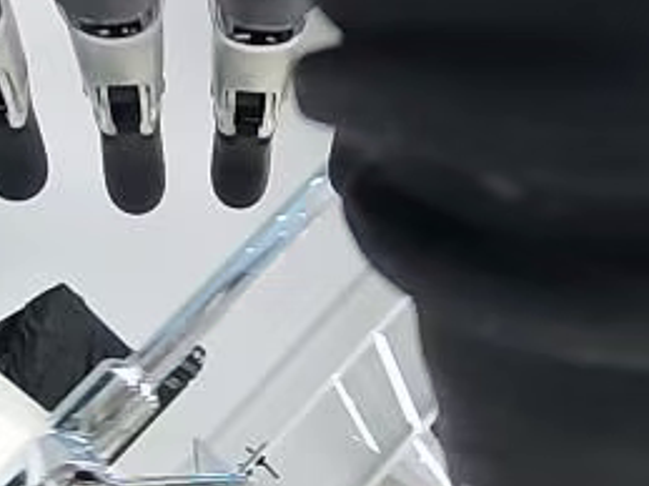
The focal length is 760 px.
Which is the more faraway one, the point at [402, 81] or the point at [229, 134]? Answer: The point at [229, 134].
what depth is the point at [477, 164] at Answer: Roughly 0.06 metres.
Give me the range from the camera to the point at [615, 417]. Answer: Roughly 0.07 metres.
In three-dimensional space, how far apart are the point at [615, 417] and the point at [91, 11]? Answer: Roughly 0.10 metres.
